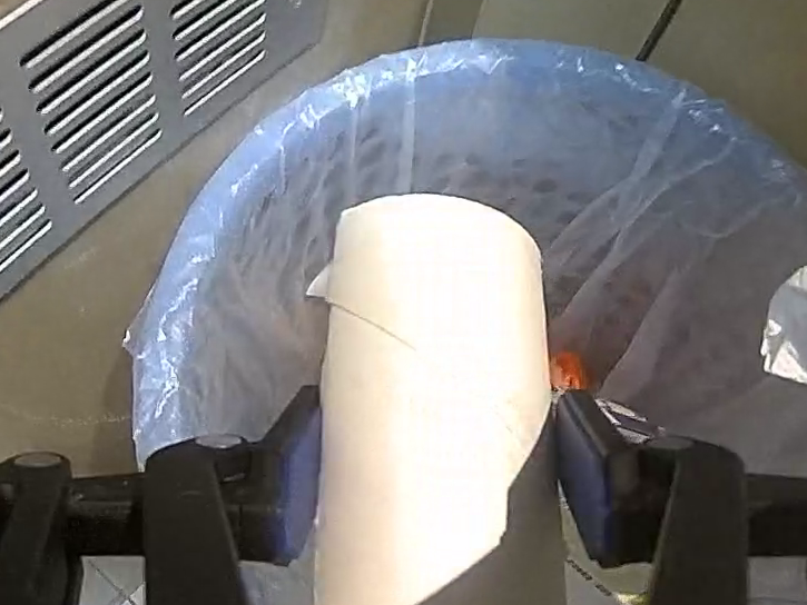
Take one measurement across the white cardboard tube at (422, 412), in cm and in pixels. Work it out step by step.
Physical size: about 3.9 cm
Endpoints: (323, 414), (548, 411)
Size in pixels = sqrt((548 - 323)^2 + (414 - 411)^2) = 225 px
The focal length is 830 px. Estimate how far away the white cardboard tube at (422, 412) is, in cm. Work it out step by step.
Depth = focal length * physical size / size in pixels = 830 * 3.9 / 225 = 14.4 cm
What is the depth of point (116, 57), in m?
0.167
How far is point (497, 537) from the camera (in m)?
0.121
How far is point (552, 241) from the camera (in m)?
0.348
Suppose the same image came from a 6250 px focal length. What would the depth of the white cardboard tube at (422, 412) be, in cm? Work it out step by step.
Depth = focal length * physical size / size in pixels = 6250 * 3.9 / 225 = 108.3 cm
